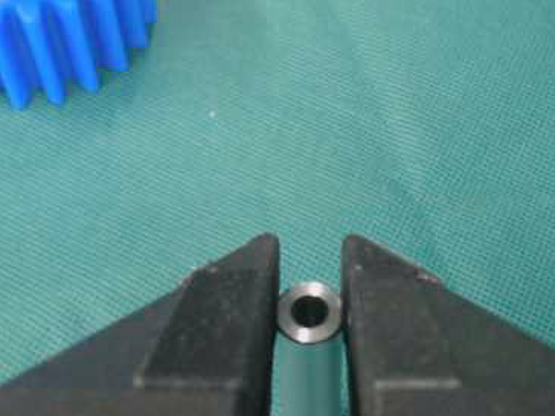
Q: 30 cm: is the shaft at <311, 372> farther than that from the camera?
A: no
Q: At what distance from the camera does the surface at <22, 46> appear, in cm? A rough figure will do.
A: 25 cm
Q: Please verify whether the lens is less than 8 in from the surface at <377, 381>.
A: yes
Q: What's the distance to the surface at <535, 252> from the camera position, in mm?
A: 226 mm
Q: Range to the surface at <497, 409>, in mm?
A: 91 mm
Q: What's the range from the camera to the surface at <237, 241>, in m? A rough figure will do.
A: 0.23 m
